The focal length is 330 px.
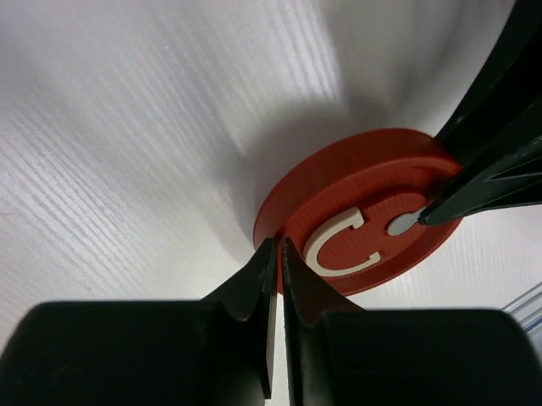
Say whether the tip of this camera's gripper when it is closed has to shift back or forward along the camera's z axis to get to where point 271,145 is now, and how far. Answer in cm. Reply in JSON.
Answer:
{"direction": "forward", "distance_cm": 2.4}

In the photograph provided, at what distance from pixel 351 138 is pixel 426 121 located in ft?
0.279

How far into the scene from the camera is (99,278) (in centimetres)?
17.6

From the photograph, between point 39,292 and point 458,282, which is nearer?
point 39,292

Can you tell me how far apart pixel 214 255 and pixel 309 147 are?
0.269 feet

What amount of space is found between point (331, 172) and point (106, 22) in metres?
0.106

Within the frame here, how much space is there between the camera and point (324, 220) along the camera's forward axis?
0.155 m

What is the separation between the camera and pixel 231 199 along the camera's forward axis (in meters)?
0.180

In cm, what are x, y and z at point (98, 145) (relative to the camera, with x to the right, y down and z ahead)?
(-7.9, -2.6, 14.7)

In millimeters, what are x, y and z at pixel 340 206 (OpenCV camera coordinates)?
(30, 1, 152)

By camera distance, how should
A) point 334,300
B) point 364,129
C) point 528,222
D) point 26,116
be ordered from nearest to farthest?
point 334,300 → point 26,116 → point 364,129 → point 528,222

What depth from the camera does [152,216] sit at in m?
0.170

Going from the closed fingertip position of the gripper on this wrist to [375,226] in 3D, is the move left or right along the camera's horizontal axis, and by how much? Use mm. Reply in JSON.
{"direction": "right", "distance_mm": 49}

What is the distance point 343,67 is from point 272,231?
91 mm

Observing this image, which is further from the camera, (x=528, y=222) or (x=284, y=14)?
(x=528, y=222)

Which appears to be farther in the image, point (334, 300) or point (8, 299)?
point (8, 299)

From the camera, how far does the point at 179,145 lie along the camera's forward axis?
0.158 m

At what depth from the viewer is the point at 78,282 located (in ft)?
0.565

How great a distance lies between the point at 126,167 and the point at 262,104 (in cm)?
7.2

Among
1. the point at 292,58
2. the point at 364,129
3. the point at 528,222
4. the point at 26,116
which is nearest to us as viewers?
the point at 26,116

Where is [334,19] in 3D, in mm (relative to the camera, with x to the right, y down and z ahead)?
(28, -87, 155)

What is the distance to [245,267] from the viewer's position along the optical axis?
0.107m

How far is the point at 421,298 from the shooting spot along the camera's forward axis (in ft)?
0.922

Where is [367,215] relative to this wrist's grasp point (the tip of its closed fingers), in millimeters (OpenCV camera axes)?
(42, -14, 6)

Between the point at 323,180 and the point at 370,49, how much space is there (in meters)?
0.082

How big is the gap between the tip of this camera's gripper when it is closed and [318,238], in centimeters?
2.1

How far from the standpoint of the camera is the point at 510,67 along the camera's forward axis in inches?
5.20
